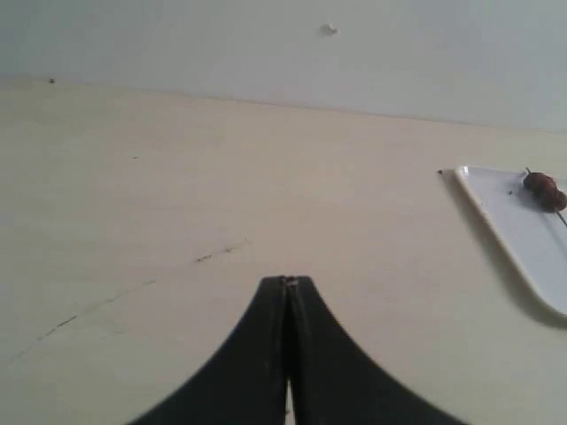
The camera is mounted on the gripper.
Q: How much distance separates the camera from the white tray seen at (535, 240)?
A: About 18.1 inches.
